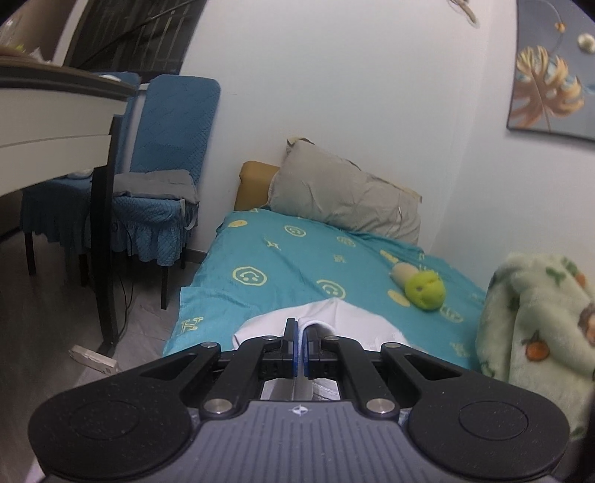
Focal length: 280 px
Compute the depth of the spot at pixel (300, 212) in camera coordinates. Measure in centimetres. Leave out the unit. -> 111.7
Need depth of the spot at pixel (220, 166) from the camera. Measure in centimetres. Leave out the unit. -> 122.2
Verify: the spot at pixel (316, 268) has smaller depth from the camera than the spot at pixel (99, 450). True or false? -> false
Distance, the spot at pixel (220, 166) to the spot at pixel (300, 212) (centimetres)? Leave out the unit. -> 46.4
Is the spot at pixel (285, 230) more remote from the camera than the spot at pixel (163, 168)? True or false? -> false
Looking at this photo, what's the depth of the spot at pixel (472, 352) (centimetres)? Leave out the unit. -> 56.2
Please give distance of the spot at pixel (163, 168) from the spot at pixel (472, 352). Measure in centimetres. Leave out the unit. -> 135.6
